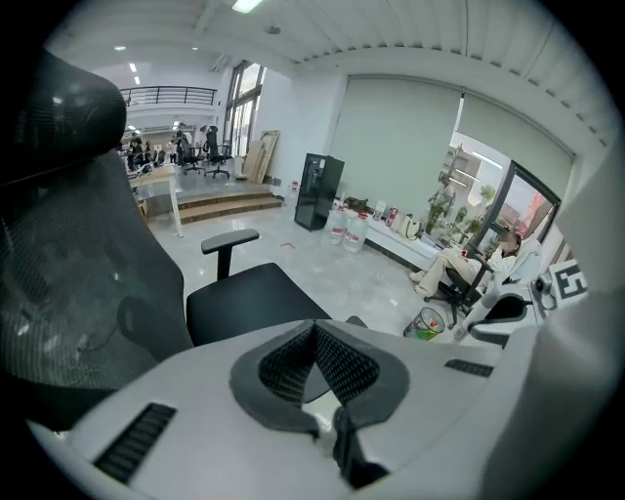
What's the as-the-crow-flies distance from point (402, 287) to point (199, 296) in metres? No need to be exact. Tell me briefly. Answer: I'd say 1.9 m.
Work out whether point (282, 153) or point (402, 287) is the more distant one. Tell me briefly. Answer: That's point (282, 153).
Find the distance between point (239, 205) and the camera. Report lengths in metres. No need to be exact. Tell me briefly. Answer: Approximately 2.3 m.
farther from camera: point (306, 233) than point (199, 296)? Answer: yes
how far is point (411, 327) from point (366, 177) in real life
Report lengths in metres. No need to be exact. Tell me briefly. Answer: About 2.1 m.
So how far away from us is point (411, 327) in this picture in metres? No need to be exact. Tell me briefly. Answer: 1.0 m.
